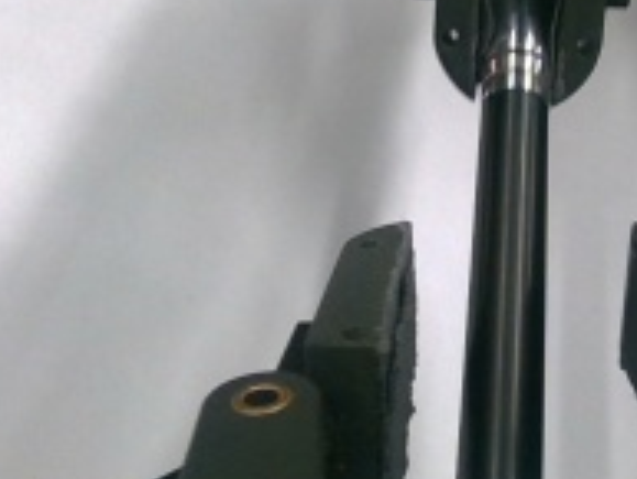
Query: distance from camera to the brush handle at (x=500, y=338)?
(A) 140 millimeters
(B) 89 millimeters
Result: B
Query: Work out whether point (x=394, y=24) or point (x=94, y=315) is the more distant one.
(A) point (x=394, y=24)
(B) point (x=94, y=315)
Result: A
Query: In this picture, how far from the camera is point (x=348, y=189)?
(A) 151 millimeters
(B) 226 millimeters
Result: B
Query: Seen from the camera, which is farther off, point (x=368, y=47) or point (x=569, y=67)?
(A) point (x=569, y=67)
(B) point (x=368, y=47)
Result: B
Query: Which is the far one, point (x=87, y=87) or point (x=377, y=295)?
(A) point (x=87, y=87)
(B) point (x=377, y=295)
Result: A
